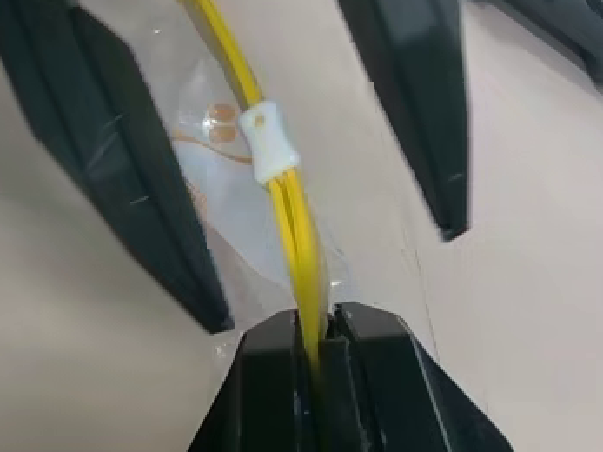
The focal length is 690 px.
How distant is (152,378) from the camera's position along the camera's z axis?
204mm

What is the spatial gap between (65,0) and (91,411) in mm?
117

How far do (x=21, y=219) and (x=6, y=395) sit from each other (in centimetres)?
5.4

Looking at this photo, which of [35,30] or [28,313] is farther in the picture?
[28,313]

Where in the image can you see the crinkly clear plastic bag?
(226,216)

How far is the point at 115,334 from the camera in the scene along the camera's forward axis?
7.97 inches

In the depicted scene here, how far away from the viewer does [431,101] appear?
104 mm

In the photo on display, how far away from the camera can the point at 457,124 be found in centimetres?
10.6

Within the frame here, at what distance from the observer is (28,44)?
0.351ft

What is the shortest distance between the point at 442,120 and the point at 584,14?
0.473 meters

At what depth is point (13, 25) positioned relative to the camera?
108 mm

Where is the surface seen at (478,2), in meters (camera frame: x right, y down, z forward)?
(0.123, -0.156, 0.500)

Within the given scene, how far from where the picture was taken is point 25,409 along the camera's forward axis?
0.174 m

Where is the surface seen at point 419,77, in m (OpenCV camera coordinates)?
(0.017, -0.022, 0.103)

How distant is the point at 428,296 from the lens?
31.1 cm

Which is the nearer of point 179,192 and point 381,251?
point 179,192

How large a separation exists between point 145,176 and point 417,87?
43mm

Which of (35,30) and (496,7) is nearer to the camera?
(35,30)
